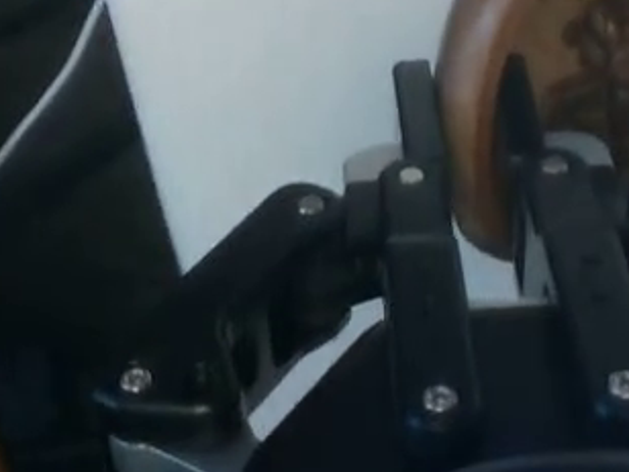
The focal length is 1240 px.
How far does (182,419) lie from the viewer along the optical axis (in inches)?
6.07

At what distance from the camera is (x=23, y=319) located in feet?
5.27

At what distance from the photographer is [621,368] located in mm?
139

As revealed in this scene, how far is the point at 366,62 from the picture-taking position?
45.3cm

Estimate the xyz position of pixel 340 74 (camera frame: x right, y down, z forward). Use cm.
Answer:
(0.9, -5.9, 45.9)

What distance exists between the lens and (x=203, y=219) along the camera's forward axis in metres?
0.52

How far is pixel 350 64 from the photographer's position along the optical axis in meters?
0.46

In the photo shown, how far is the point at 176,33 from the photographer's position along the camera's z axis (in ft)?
1.58

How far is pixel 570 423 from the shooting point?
0.453ft

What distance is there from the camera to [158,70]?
492 mm
